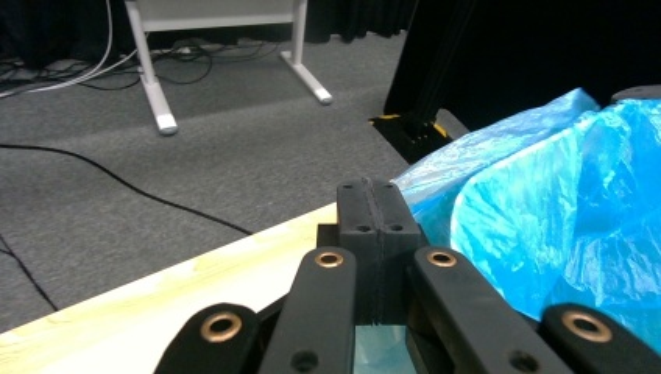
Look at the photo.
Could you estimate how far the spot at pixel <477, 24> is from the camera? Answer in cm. 124.4
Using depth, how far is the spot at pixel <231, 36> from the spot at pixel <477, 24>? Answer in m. 1.320
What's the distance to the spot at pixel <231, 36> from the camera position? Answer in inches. 75.3
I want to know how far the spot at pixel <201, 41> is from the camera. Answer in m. 1.856
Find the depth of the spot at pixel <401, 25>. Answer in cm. 242.4
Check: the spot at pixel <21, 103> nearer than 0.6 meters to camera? nope
